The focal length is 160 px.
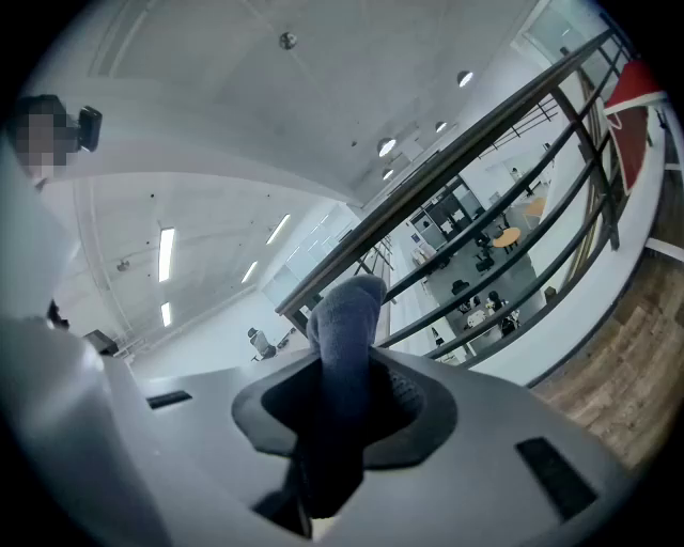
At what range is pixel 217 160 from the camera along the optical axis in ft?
3.407

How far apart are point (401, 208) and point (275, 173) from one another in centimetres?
192.3

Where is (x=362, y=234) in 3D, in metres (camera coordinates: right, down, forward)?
(0.073, -0.126, 0.562)

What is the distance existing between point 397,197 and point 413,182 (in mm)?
74

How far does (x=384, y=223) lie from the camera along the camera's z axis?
0.542 metres

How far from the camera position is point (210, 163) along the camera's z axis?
1.003 metres

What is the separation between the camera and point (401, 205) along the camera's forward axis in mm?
501

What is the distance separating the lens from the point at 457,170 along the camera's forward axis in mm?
428

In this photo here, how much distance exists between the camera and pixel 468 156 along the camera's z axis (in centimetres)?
40.2

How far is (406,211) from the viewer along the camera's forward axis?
1.669 feet

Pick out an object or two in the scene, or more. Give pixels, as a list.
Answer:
- handrail [470,134]
- cloth [347,322]

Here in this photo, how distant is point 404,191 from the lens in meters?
0.486

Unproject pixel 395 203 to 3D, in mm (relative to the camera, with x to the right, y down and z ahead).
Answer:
(180, -222, 504)
